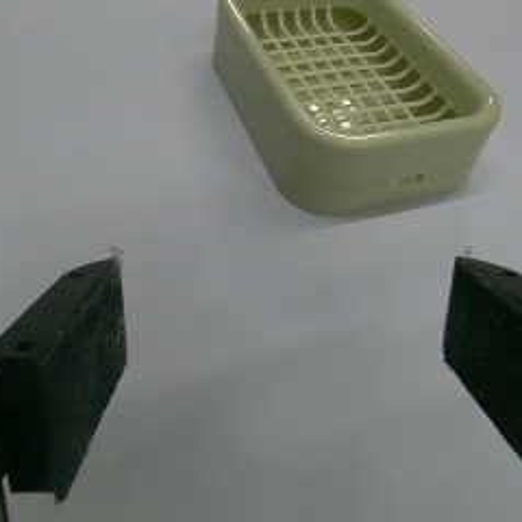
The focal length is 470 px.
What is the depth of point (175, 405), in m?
0.133
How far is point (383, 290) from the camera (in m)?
0.161
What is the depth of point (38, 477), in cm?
7.0
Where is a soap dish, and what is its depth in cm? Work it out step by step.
Pixel: (370, 112)
Edge pixels: (235, 107), (499, 107)
Span in the image = 499 − 235 = 264 px
Real span ≈ 10.3 cm
Distance = focal length × real span / span in the image = 470 × 10.3 / 264 = 18.3 cm
